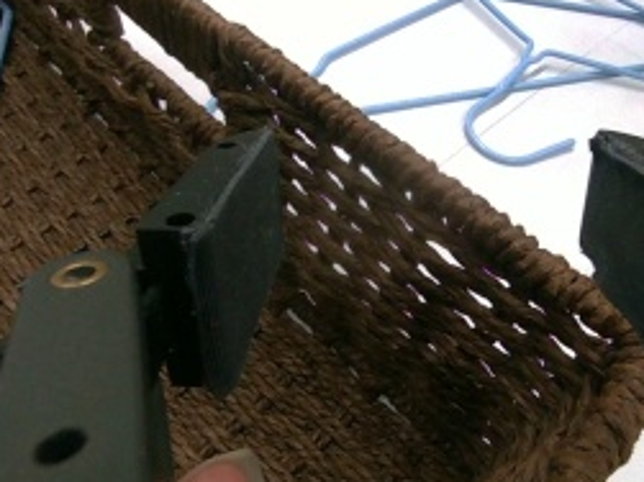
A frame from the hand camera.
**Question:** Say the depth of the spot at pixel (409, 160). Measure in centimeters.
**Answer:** 13.6

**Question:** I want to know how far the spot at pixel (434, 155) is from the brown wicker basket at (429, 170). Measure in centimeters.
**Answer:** 16.7

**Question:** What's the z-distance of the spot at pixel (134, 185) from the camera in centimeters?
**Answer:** 27.4

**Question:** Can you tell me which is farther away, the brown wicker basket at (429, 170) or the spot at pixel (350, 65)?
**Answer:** spot at pixel (350, 65)

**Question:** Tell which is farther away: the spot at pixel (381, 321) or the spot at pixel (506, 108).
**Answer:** spot at pixel (506, 108)

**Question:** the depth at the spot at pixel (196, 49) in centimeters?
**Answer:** 18.7

